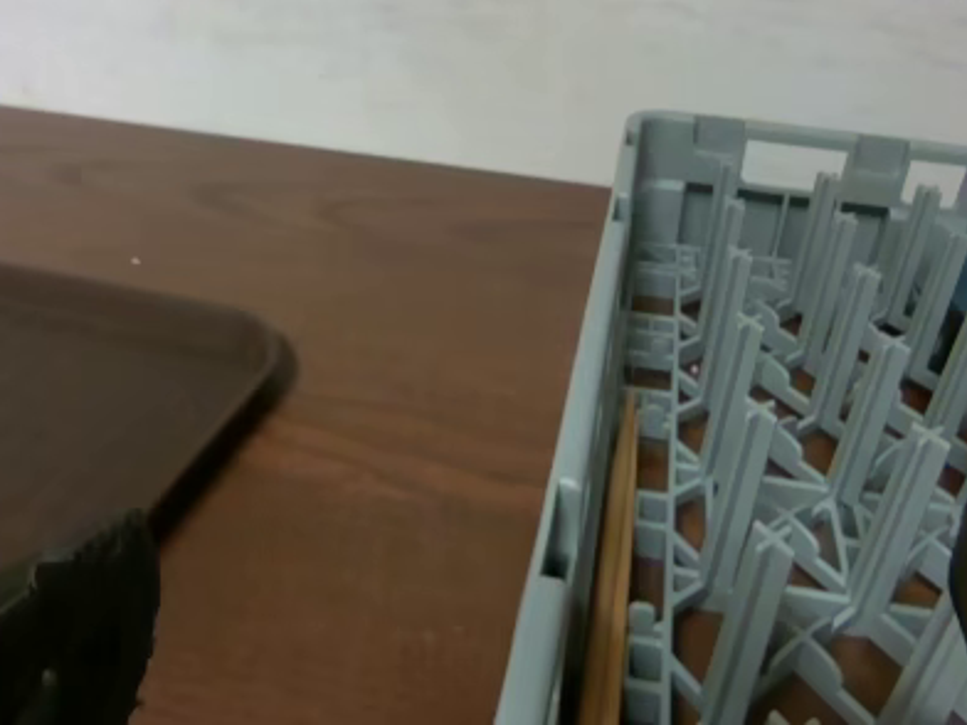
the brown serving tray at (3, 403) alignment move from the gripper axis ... 24.5 centimeters left, then 12.8 centimeters down
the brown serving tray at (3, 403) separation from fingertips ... 35.8 centimeters
